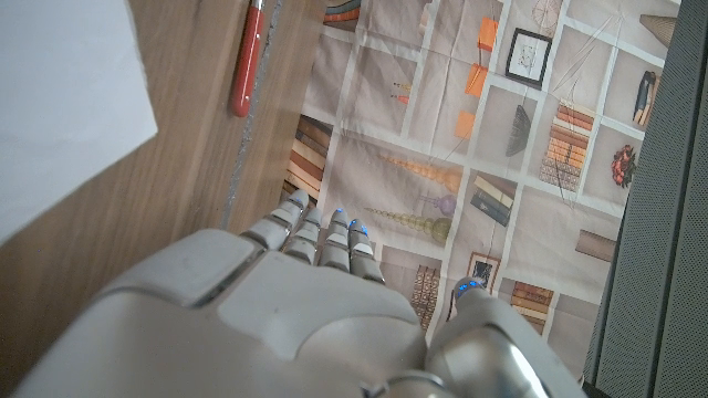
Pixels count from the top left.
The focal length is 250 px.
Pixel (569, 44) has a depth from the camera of 58.1 centimeters.
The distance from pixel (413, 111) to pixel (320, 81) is 21.5 centimeters.
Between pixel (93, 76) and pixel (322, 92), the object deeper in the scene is pixel (322, 92).
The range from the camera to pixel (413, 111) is 55.9 centimeters.
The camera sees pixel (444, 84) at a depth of 56.0 centimeters.
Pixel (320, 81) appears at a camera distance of 54.2 centimeters.
